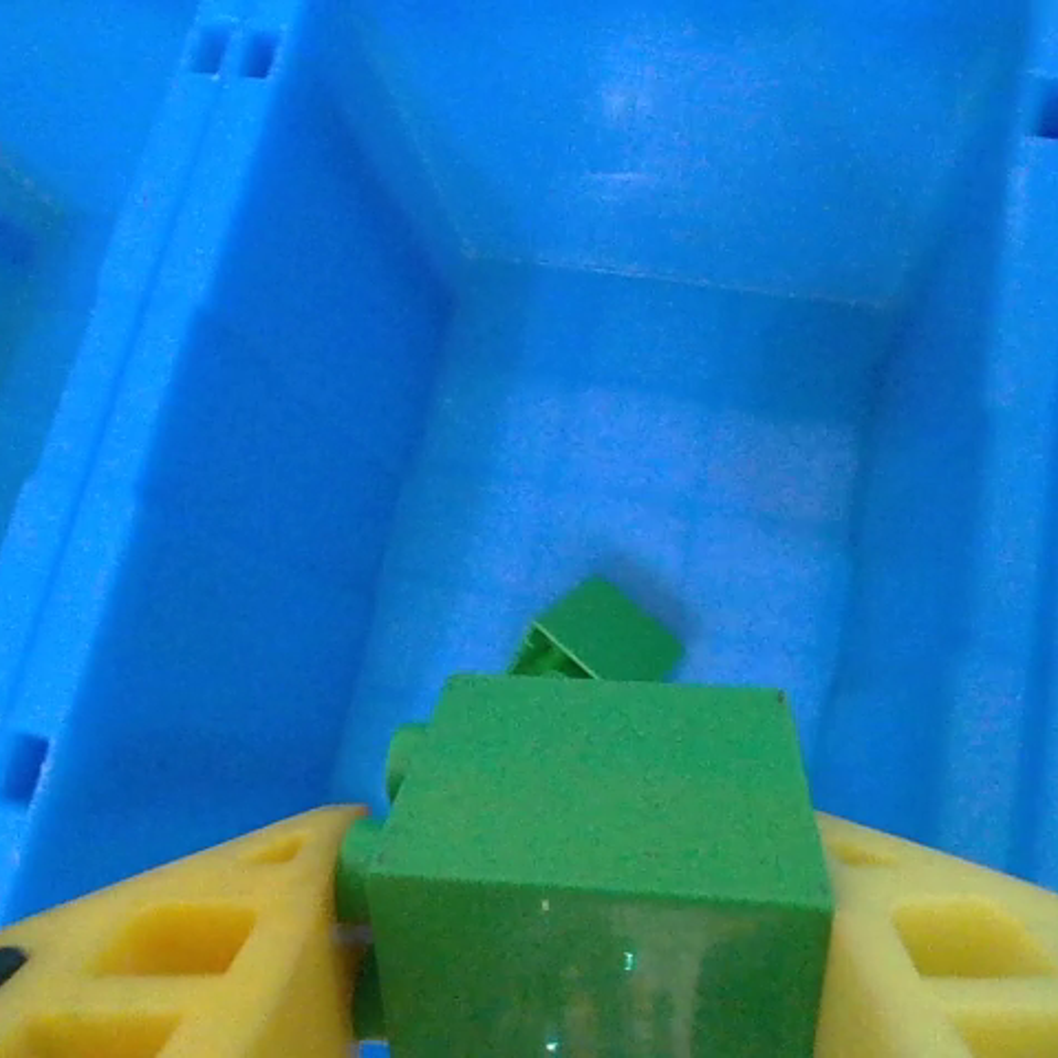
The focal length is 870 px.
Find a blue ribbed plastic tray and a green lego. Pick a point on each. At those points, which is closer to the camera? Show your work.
Blue ribbed plastic tray: pixel (739, 309), depth ≈ 24.4 cm
Green lego: pixel (594, 869), depth ≈ 6.8 cm
Depths: 6.8 < 24.4
Closer: green lego
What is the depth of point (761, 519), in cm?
23.5
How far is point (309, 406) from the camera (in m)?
0.20
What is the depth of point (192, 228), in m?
0.16
